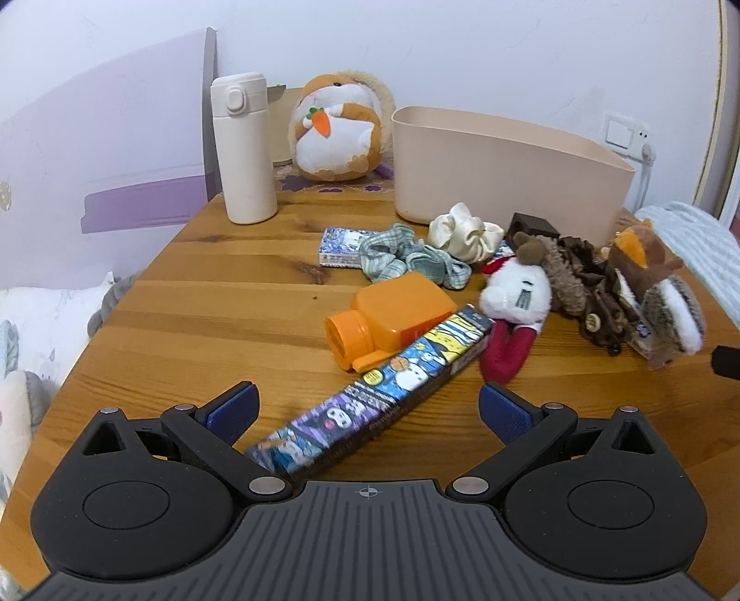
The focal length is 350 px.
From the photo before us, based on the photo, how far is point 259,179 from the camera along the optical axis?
37.2 centimetres

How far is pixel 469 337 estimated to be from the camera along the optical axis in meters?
0.204

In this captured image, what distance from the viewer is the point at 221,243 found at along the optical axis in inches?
14.33

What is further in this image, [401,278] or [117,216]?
[117,216]

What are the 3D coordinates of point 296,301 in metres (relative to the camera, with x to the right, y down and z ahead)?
(-0.061, -0.002, 0.284)

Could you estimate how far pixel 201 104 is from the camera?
0.486 meters

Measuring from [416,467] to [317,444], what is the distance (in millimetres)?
60

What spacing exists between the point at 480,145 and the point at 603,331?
206 mm

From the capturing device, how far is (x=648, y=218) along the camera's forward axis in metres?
0.509

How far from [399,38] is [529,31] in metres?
0.251

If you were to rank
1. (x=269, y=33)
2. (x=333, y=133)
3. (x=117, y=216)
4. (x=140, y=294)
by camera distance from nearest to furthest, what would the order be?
1. (x=140, y=294)
2. (x=333, y=133)
3. (x=269, y=33)
4. (x=117, y=216)

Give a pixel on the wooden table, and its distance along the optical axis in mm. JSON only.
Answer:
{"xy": [207, 296], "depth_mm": 289}

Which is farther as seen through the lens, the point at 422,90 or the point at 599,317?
the point at 422,90

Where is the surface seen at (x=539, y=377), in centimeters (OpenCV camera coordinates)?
(12.1, 5.2, 22.1)

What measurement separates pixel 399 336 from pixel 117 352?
0.230m

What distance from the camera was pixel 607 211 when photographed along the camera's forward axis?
1.033ft

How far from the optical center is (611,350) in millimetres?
233

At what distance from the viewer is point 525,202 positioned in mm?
332
